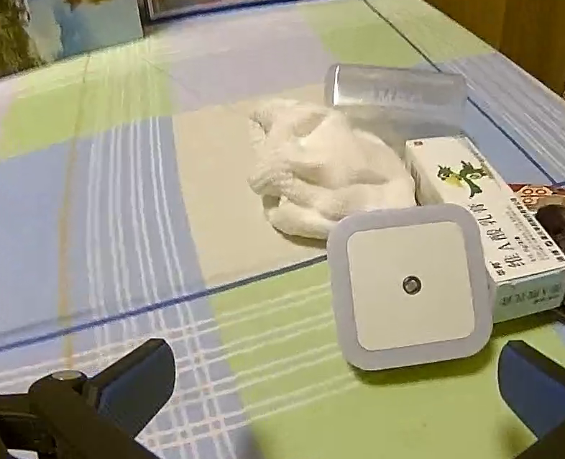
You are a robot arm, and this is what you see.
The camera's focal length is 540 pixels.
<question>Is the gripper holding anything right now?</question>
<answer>No, it's empty.</answer>
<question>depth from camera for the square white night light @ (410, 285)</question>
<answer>approx. 8.3 inches</answer>
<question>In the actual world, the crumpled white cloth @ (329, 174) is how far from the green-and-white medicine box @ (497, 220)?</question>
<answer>approx. 3.4 inches</answer>
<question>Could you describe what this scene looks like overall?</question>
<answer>A table is covered with a checked cloth in blue, green, cream and pale purple. Grouped toward the right are a square white device with a small round dark spot in its center, a crumpled white cloth, a clear plastic container and a white box with Chinese writing. Dark gripper fingers reach in from the bottom corners.</answer>
